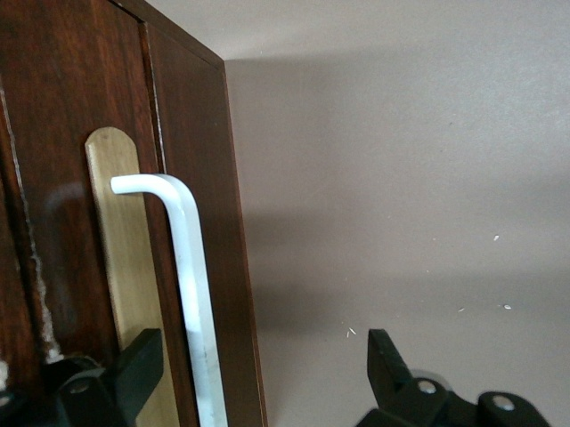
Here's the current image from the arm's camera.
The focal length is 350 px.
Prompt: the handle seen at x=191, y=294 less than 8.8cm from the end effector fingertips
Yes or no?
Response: Yes.

